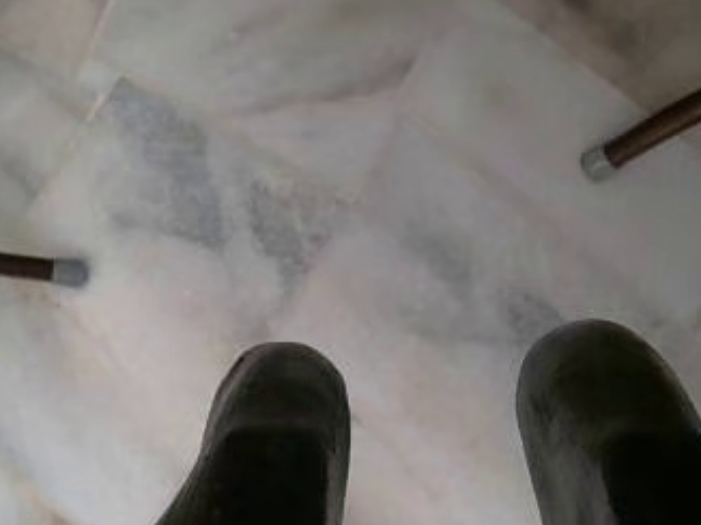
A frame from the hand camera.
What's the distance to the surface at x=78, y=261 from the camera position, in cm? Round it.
83 cm
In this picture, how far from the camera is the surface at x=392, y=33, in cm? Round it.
81 cm
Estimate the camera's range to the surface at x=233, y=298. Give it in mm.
784 mm
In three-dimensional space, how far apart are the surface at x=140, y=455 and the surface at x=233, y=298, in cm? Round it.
16 cm
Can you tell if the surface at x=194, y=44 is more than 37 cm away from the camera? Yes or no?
yes
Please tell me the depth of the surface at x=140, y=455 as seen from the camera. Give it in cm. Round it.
77 cm
